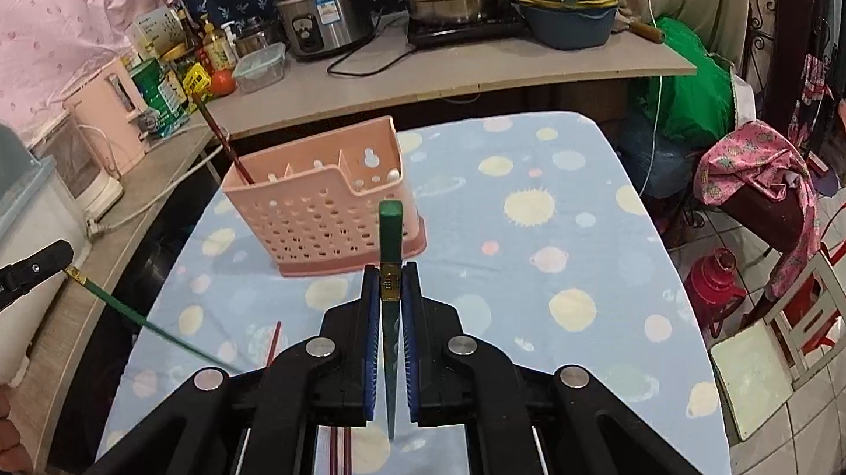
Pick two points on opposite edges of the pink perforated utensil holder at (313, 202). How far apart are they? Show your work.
Real span: about 15.9 cm
Edge pixels: (304, 138), (341, 272)
Apparent span = sqrt((341 - 304)^2 + (272 - 138)^2) = 139 px
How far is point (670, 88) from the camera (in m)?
0.666
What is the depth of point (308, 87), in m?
0.798
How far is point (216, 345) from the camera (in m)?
0.370
